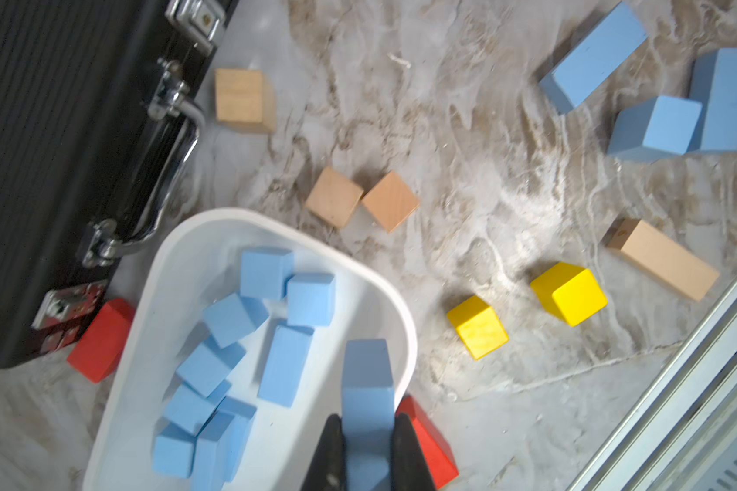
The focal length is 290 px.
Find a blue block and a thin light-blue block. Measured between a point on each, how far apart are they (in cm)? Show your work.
Blue block: at (614, 39), depth: about 19.5 cm
Thin light-blue block: at (654, 126), depth: about 18.8 cm
Difference across the image: about 6.1 cm
Depth difference = 19.5 - 18.8 = 0.7 cm
Straight-line distance = sqrt(difference across the image^2 + depth difference^2) = sqrt(6.1^2 + 0.7^2) = 6.1 cm
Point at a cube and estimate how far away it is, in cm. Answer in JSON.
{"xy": [567, 289], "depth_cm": 20.3}
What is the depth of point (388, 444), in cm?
7.8
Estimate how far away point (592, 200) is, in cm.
22.4
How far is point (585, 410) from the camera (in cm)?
25.0
